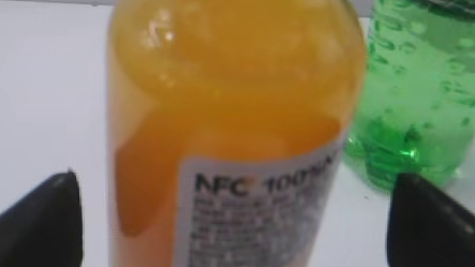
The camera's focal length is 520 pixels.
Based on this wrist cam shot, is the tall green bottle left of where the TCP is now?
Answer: No
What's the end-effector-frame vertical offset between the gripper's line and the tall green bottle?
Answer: Roughly 2.4 cm up.
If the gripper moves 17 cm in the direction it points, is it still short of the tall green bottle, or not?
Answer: No
